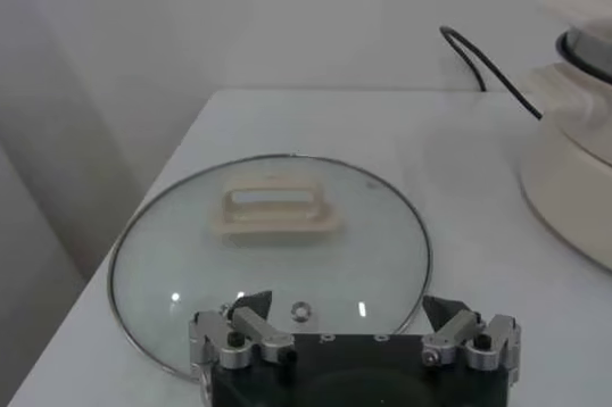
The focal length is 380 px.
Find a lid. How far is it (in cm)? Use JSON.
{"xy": [287, 224], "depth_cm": 32.0}
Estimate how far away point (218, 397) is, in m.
0.136
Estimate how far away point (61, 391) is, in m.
0.240
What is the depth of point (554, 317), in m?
0.291
